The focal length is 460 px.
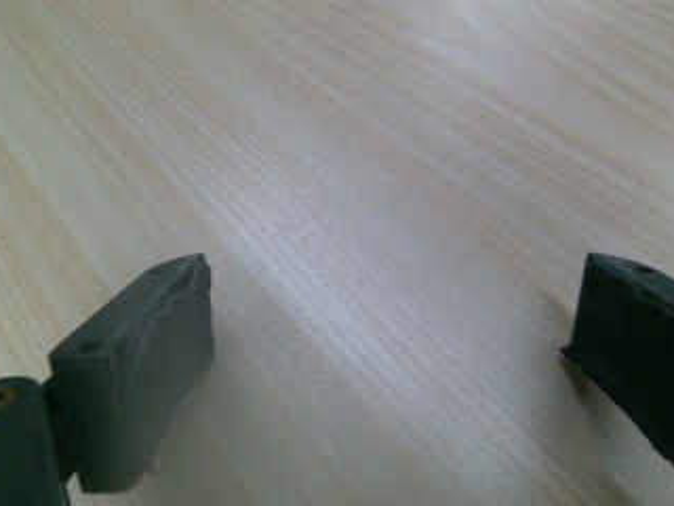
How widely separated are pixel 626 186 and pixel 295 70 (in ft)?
0.34

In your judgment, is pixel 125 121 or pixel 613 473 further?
pixel 125 121

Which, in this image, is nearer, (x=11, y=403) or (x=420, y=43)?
(x=11, y=403)

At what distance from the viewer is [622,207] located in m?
0.12

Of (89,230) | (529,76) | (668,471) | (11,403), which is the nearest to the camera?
(11,403)

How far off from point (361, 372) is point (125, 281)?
61 millimetres

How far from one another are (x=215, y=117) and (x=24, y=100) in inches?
2.42

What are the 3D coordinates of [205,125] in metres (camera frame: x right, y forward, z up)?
(-0.039, 0.137, 0.038)

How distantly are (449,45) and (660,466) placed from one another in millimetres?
131

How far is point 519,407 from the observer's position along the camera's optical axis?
96 millimetres

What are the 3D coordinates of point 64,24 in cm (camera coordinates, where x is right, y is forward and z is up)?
(-9.5, 16.2, 8.0)

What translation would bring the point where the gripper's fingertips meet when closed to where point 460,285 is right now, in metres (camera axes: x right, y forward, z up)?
(0.017, -0.002, -0.001)

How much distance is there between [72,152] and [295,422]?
10.1 cm

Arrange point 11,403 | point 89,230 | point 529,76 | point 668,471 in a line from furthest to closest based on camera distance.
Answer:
1. point 529,76
2. point 89,230
3. point 668,471
4. point 11,403

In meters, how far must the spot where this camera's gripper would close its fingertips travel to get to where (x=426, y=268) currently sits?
0.01

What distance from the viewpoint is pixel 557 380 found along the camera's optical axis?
98 mm

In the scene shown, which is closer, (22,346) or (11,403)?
(11,403)

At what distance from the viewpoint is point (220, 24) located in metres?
0.16

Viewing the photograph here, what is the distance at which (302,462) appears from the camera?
0.09 m

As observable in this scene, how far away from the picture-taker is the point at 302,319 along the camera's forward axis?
0.352 ft

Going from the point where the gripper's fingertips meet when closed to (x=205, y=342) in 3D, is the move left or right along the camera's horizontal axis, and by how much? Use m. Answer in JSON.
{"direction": "left", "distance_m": 0.040}

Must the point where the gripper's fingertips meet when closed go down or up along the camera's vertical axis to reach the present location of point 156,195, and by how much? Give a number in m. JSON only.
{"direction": "up", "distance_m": 0.022}

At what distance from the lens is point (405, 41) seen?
0.499 ft

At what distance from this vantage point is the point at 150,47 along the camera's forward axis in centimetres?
15.5

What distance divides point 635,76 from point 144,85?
155 millimetres

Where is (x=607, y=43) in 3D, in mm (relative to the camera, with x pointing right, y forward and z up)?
(90, 148, 70)

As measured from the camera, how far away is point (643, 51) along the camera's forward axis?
14.6 cm
